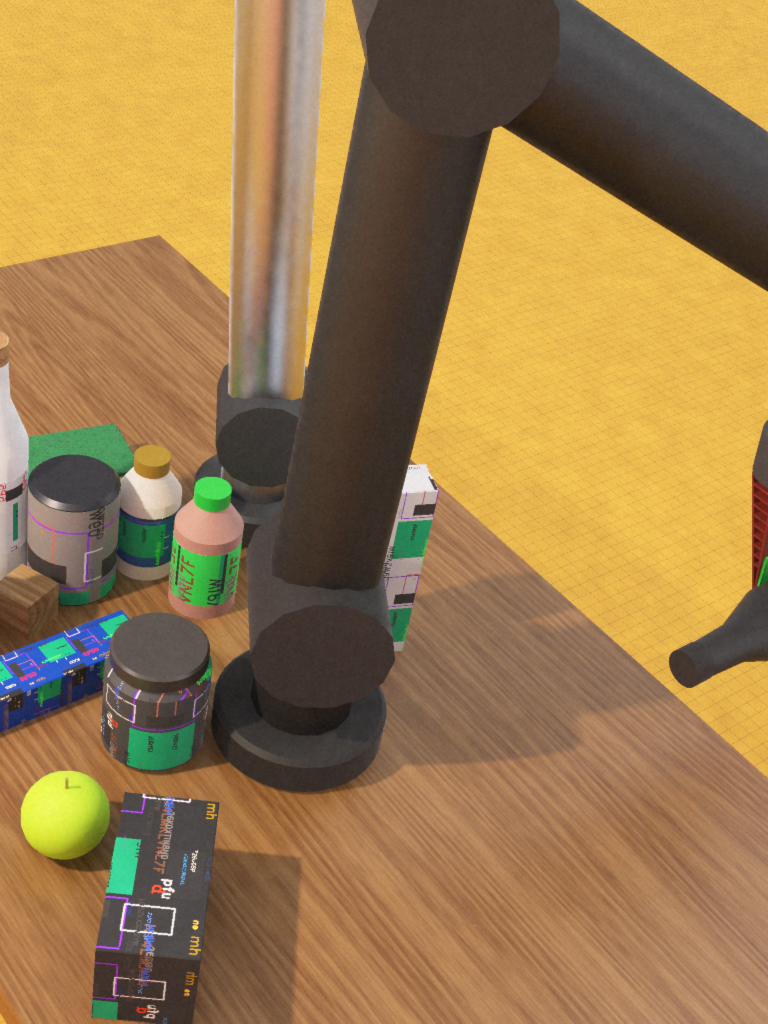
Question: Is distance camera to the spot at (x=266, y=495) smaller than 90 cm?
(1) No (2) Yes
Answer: (1) No

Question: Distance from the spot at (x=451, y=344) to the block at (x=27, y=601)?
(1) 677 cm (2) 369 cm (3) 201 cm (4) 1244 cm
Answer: (3) 201 cm

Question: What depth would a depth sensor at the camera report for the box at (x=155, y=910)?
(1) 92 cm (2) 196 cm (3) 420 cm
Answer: (1) 92 cm

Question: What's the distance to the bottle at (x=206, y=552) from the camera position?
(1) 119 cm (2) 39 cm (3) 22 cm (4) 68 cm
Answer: (1) 119 cm

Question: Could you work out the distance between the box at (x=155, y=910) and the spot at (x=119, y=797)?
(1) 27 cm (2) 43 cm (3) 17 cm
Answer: (3) 17 cm

